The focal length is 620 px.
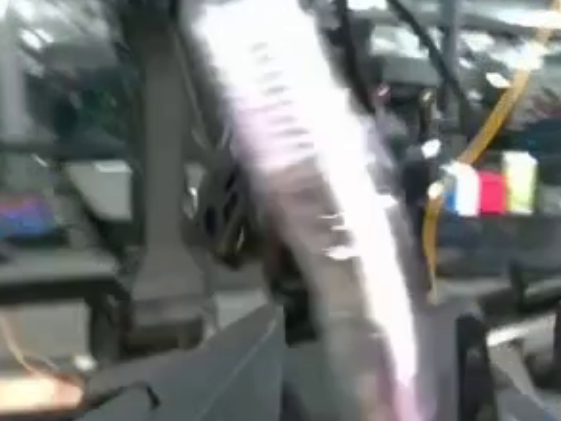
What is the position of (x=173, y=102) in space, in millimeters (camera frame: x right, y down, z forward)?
(-84, -87, 520)

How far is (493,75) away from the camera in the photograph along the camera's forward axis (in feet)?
11.54

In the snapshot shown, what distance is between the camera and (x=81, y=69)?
3435 mm

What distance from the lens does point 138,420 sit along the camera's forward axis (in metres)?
0.07

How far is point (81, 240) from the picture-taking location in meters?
1.07

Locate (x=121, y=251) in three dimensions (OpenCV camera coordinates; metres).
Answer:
(-0.245, 0.065, 1.021)

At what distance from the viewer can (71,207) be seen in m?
1.23

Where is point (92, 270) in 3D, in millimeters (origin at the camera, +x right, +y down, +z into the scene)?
(-271, 89, 958)

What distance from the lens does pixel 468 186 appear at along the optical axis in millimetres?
2208

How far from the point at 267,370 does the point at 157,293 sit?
461 mm

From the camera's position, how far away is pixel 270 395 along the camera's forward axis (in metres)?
0.09

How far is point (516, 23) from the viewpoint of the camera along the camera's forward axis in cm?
346.3

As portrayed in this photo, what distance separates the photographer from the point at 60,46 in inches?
134.03

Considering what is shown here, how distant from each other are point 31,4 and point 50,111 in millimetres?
540

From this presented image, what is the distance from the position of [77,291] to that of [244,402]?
92.1 cm

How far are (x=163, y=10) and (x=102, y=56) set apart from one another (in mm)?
3140
